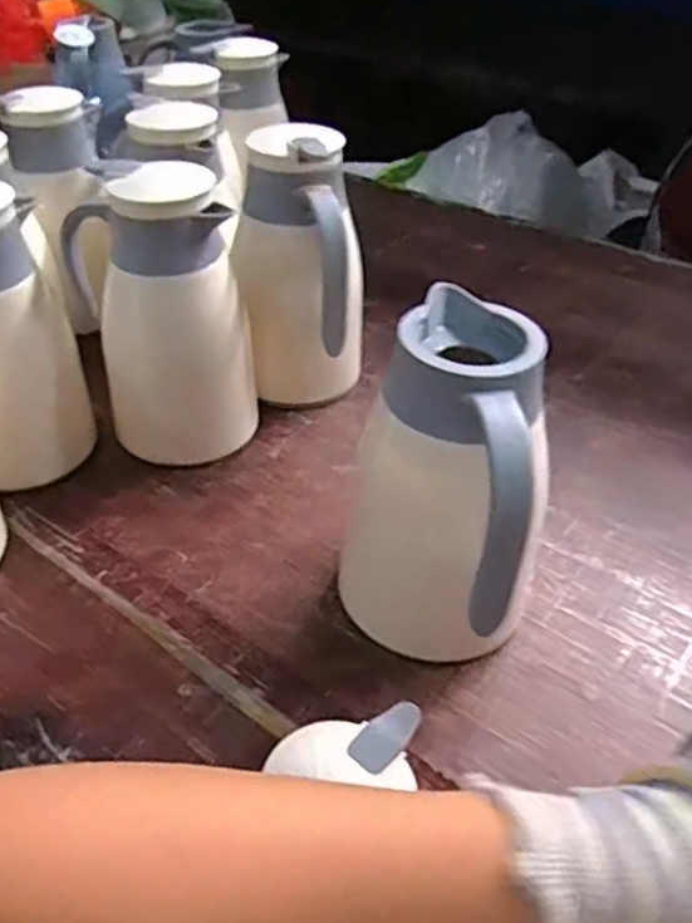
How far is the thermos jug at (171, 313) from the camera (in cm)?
71.5
